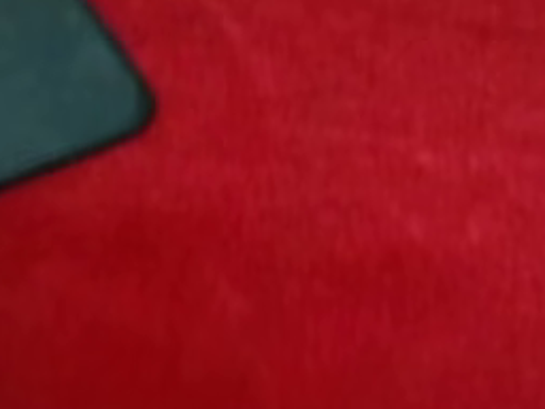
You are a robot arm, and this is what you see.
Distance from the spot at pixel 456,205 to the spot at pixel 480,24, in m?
Approx. 0.090 m
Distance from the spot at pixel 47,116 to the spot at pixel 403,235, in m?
Approx. 0.133 m
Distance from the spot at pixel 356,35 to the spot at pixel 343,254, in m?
Approx. 0.102 m
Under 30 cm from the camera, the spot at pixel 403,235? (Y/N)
N
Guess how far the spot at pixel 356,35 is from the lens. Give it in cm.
Approx. 49.6 cm
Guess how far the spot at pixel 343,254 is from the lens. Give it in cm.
Approx. 43.5 cm
